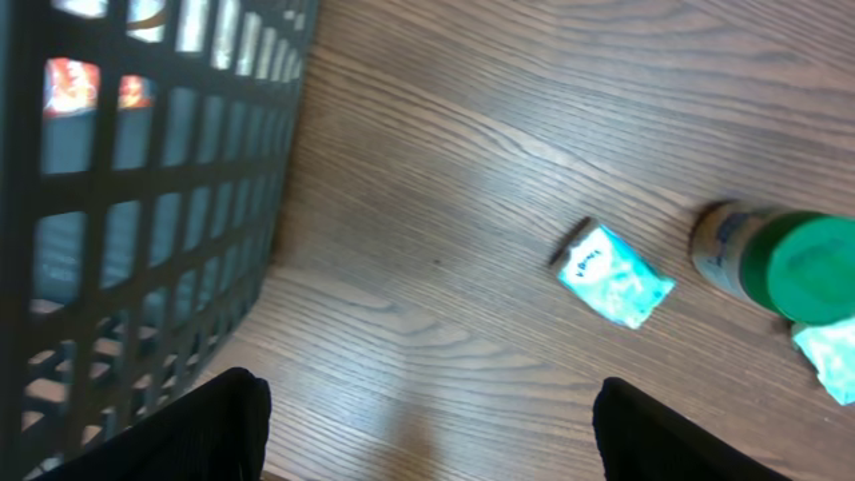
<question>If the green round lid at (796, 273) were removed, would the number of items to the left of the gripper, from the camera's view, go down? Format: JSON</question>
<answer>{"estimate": "no"}</answer>
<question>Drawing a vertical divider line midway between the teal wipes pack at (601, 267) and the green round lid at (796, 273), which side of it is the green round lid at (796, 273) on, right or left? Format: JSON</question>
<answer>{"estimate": "right"}</answer>
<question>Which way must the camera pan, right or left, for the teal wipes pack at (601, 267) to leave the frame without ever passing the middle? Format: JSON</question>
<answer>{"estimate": "left"}</answer>
